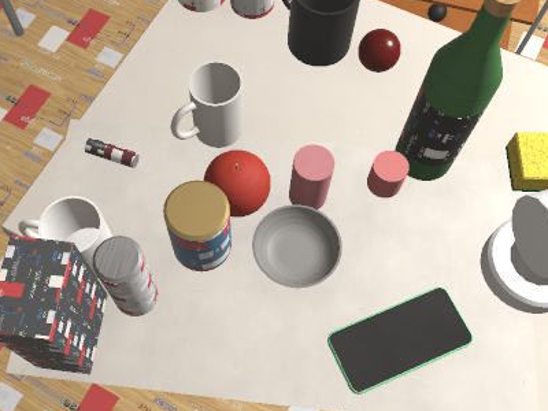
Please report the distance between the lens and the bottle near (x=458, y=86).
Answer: 0.690m
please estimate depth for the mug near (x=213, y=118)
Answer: 0.809m
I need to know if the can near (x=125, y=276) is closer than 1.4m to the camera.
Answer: Yes
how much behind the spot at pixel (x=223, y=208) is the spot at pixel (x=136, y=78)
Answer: 0.202m
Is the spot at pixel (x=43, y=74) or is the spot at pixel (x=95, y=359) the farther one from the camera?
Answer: The spot at pixel (x=43, y=74)
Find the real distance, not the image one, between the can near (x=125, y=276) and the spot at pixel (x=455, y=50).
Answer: 0.409m
